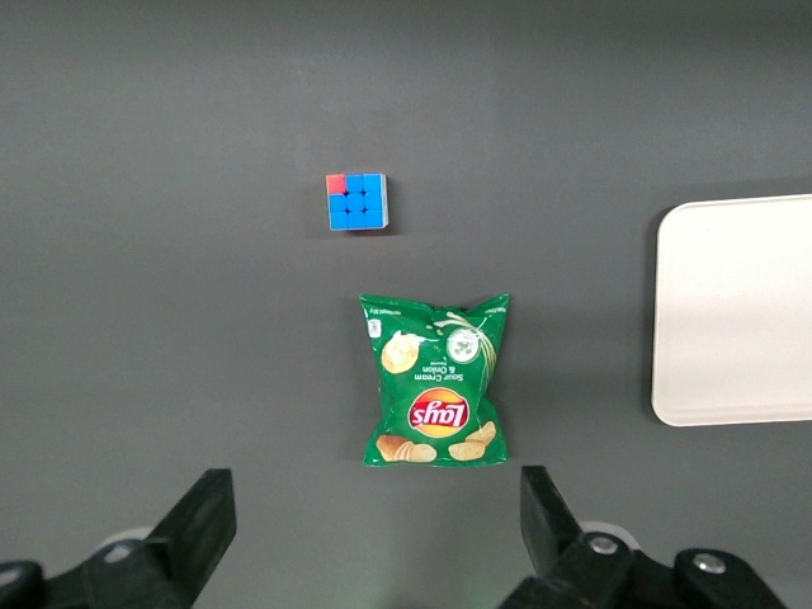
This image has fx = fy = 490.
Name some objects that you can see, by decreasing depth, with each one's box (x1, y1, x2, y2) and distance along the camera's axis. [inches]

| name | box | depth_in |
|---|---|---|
| white plastic tray | [652, 195, 812, 426] | 22.4 |
| green chip bag | [360, 294, 510, 467] | 21.0 |
| rubik's cube | [326, 174, 388, 231] | 19.5 |

